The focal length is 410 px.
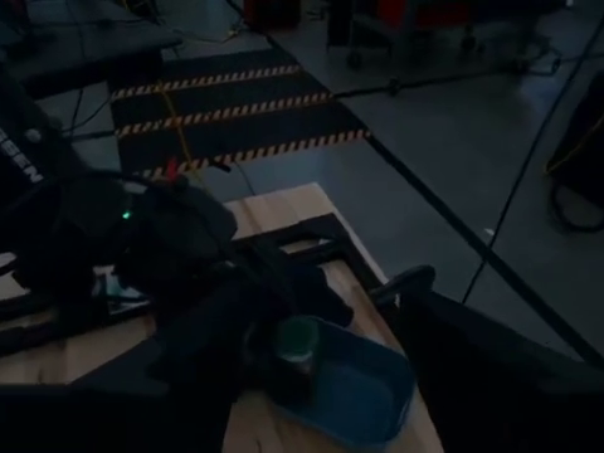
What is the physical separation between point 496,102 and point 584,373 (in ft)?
10.338

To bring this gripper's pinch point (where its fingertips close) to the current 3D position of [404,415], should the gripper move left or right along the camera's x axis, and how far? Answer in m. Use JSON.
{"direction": "right", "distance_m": 0.100}

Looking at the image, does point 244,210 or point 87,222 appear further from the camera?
point 244,210

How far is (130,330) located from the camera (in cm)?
52.1

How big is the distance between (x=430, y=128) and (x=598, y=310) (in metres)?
1.340

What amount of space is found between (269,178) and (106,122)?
43.13 inches

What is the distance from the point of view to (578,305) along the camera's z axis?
5.269ft

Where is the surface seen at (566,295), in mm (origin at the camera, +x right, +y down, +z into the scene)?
(1049, 272, 1640)

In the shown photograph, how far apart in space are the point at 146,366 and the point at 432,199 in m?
2.046

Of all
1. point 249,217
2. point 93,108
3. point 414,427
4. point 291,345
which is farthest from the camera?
point 93,108

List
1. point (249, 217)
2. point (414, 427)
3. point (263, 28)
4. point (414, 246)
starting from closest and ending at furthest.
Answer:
point (414, 427) → point (249, 217) → point (414, 246) → point (263, 28)

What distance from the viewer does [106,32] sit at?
914mm

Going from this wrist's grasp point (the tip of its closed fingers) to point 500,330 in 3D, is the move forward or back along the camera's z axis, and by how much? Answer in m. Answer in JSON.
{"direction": "back", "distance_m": 0.030}

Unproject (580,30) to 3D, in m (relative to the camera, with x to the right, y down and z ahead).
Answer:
(2.431, -1.709, 3.621)

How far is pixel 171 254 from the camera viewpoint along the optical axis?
31.7 centimetres

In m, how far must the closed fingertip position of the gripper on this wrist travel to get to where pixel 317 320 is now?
0.376

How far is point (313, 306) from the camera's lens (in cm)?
50.7

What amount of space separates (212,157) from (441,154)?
49.51 inches

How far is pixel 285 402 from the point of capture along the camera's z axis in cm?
43.6

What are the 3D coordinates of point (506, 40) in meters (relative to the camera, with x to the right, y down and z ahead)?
(1.715, -1.558, 3.470)

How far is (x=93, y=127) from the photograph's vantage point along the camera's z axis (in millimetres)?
2308

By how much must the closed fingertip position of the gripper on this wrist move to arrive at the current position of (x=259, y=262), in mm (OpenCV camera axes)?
(-46, 13, 263)

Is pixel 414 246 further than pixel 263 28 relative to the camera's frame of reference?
No

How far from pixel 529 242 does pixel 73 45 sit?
6.089ft

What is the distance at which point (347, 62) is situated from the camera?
3.132 m

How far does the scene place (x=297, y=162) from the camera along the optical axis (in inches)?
85.62

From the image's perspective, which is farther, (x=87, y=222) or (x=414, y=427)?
(x=414, y=427)
